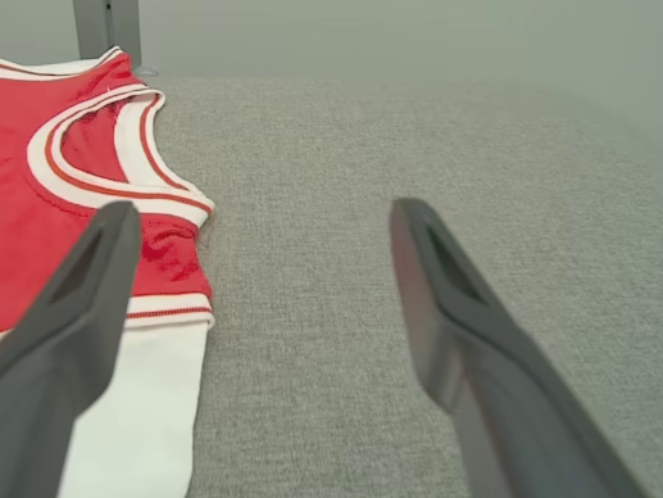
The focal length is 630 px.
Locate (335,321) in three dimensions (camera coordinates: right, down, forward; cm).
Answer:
(0.1, 2.8, 25.4)

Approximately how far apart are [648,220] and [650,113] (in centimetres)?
59.2

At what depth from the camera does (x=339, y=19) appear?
2.300 ft

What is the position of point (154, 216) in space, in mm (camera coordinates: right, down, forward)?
(-75, -13, 264)

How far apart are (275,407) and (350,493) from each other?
0.04 meters

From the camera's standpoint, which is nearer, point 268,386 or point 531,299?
point 268,386

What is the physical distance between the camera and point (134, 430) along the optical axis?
0.20 meters

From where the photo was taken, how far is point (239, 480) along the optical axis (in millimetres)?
200

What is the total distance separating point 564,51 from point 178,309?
0.70m

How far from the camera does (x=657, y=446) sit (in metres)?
0.24

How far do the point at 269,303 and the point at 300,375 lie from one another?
3.4cm

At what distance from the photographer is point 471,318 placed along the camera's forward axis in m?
0.09

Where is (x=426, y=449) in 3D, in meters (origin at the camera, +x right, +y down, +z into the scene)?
(0.030, 0.064, 0.220)

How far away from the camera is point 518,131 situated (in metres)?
0.41

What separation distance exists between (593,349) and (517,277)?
42mm

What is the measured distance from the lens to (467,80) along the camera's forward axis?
1.542ft

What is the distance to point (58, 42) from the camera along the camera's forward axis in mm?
659

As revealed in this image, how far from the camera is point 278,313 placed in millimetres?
252

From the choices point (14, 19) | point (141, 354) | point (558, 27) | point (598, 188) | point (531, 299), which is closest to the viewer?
point (141, 354)

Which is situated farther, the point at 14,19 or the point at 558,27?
the point at 558,27

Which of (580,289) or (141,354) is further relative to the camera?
(580,289)

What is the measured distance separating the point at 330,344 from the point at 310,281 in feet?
0.11

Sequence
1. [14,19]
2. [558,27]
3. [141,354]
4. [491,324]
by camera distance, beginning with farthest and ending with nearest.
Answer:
1. [558,27]
2. [14,19]
3. [141,354]
4. [491,324]
